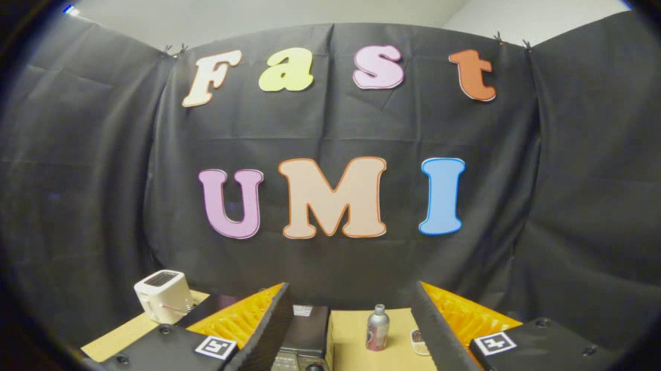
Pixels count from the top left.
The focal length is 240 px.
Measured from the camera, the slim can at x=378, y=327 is 21 inches away.
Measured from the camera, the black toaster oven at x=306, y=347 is 15 inches away.
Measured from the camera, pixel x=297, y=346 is 15 inches away.
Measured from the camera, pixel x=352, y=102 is 32 inches away.
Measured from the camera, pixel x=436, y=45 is 30 inches away.
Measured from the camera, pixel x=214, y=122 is 35 inches away.
